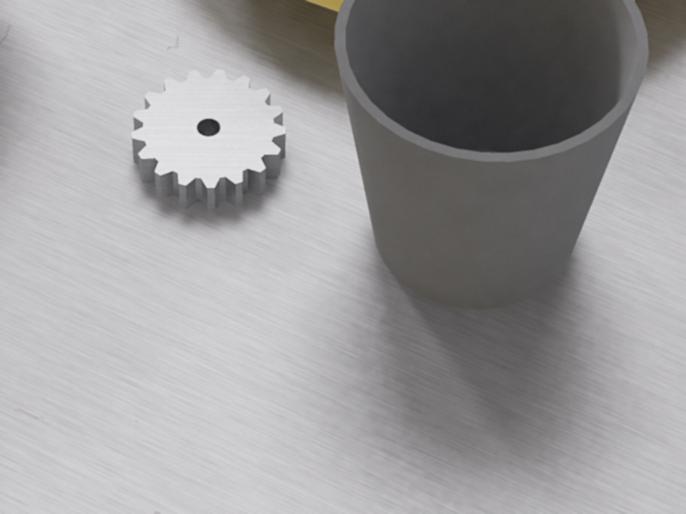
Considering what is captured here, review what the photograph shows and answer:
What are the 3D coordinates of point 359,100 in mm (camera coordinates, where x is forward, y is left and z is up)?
(762, -4, 42)

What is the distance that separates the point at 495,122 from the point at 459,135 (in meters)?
0.012

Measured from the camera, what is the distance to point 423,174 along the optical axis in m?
0.765

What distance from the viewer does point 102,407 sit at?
0.801m

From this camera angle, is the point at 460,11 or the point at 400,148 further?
the point at 460,11

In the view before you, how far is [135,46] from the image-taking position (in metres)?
0.884

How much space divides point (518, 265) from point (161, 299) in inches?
4.14

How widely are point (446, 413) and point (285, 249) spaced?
74mm

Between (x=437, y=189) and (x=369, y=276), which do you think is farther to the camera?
(x=369, y=276)

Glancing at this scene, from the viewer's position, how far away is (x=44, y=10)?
0.892 meters

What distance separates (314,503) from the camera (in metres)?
0.783

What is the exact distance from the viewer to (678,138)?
86.5 centimetres

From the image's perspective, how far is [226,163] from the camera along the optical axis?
0.841m

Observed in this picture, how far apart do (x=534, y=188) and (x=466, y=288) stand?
5.7 centimetres

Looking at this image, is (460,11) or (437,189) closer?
(437,189)

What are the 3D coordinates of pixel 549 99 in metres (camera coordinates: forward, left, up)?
(0.832, -0.061, 0.046)

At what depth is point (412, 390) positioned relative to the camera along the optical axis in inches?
31.76
